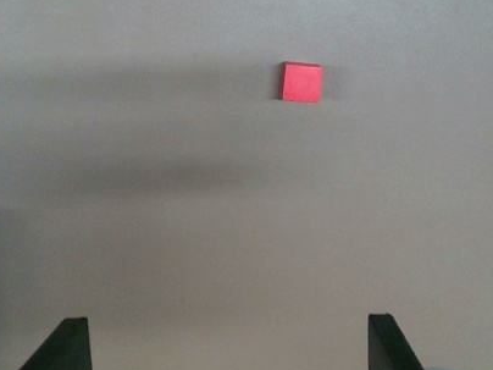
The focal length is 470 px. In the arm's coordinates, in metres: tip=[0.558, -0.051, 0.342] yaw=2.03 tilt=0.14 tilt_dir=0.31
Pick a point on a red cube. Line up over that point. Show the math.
Red cube: pixel (303, 77)
Spot straight below the gripper: (254, 126)
Error right in the image ≈ 0.049 m
Error up in the image ≈ 0.055 m
Image right, in the arm's axes = (cos(yaw), sin(yaw)) = (cos(2.03), sin(2.03)) = (-0.443, 0.896)
Image up, in the arm's axes = (-sin(yaw), cos(yaw)) = (-0.896, -0.443)
Move = error right × image right + error up × image up = 0.049 × (-0.443, 0.896) + 0.055 × (-0.896, -0.443) = (-0.071, 0.020) m
Target = tip + move = (0.558, -0.051) + (-0.071, 0.020) = (0.487, -0.031) m
Length of the move = √((-0.071)² + 0.020²) = 0.074 m
Lined up to begin with (within 0.02 m)? 0.074 ≥ 0.02, so no
